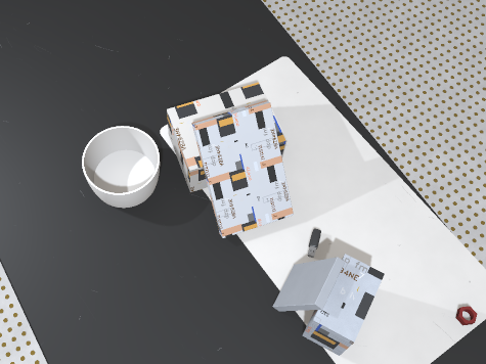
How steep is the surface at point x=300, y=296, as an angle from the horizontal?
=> 66°.
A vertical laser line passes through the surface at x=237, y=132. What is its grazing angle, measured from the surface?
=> 45°.
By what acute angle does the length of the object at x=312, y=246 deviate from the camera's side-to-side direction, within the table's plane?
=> 74°.
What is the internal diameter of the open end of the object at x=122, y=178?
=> 92 millimetres.
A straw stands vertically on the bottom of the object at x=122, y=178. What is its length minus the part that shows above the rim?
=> 51 millimetres.
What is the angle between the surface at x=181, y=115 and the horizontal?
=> 0°.
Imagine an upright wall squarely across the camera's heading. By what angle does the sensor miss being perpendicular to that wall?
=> 26°.
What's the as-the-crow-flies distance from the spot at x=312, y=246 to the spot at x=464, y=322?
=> 191 millimetres.
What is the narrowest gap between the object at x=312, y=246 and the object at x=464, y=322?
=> 176 millimetres.
